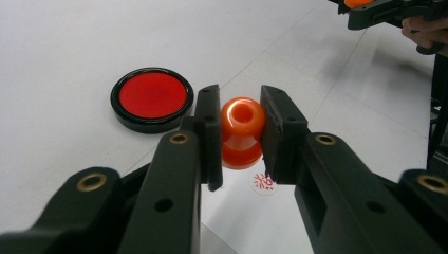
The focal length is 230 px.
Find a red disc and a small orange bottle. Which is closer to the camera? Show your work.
Red disc: at (153, 92), depth: about 19.9 cm
Small orange bottle: at (243, 119), depth: about 10.1 cm
Comparison: 10.1 < 19.9
Closer to the camera: small orange bottle
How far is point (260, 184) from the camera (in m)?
0.174
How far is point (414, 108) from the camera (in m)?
0.266
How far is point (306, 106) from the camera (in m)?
0.237
